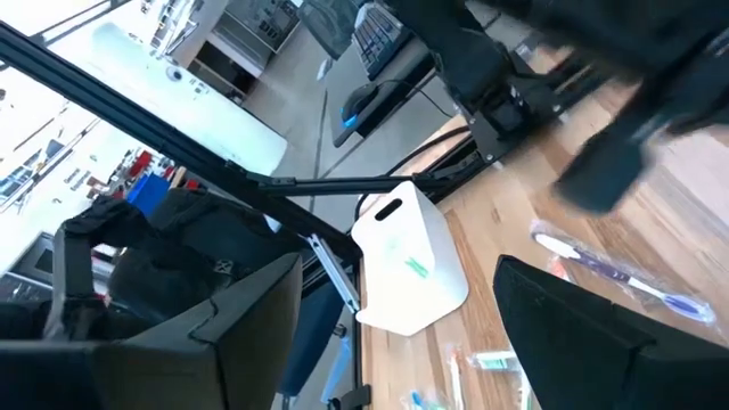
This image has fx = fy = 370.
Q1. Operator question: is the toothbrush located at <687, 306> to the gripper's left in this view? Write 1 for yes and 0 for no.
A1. 0

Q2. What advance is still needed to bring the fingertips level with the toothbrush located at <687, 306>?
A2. About 0.156 m along the axis.

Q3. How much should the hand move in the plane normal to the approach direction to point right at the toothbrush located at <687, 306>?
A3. The gripper should go 0.254 m right and 0.126 m down.

